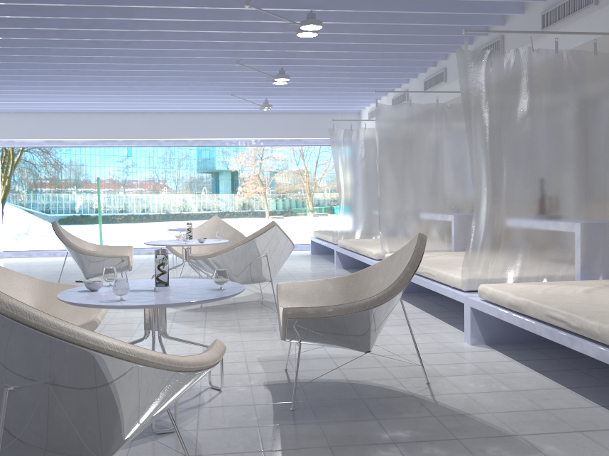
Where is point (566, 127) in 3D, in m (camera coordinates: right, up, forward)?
(1.67, 0.65, 4.06)

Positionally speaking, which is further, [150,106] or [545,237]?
[150,106]

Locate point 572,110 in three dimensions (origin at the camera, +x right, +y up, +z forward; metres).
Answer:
(1.71, 0.75, 4.05)

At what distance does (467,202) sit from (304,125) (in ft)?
17.4

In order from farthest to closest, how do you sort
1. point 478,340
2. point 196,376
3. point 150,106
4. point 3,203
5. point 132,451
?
point 3,203, point 150,106, point 478,340, point 132,451, point 196,376

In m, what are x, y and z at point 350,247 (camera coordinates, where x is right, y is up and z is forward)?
(0.54, -0.24, 7.48)

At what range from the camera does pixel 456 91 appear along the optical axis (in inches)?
245

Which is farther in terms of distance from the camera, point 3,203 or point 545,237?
point 3,203

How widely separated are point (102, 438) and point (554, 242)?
3282 mm

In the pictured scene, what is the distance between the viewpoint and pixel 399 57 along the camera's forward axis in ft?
22.8

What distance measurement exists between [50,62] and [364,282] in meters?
5.01

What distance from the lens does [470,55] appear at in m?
3.96

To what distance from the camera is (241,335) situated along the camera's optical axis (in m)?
4.35

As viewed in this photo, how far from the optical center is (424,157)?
6.24 metres

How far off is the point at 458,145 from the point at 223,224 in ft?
9.31

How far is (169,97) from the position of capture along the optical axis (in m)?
9.34

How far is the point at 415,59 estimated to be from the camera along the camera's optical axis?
6.98 meters

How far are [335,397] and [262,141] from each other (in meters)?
8.52

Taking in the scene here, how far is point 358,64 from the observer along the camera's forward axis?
724 cm

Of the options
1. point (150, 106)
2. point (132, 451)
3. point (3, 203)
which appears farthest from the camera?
point (3, 203)

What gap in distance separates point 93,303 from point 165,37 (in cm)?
406

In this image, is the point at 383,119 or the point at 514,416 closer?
the point at 514,416

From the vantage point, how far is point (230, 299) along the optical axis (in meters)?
5.90
